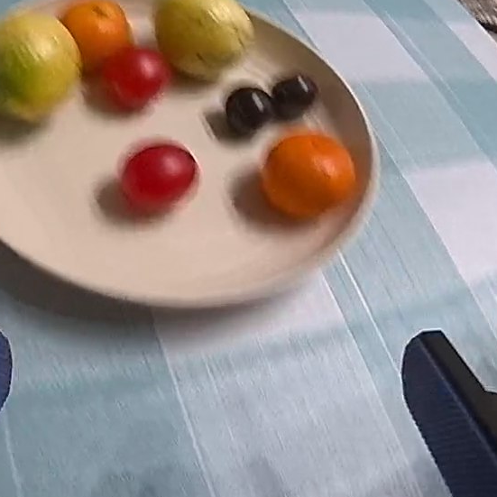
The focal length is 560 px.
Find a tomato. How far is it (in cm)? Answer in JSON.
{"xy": [158, 175], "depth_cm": 21.6}
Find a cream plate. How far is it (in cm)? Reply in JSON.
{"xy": [38, 183], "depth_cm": 23.0}
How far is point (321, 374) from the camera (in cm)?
20.3
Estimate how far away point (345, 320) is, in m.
0.222
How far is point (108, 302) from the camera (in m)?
0.206
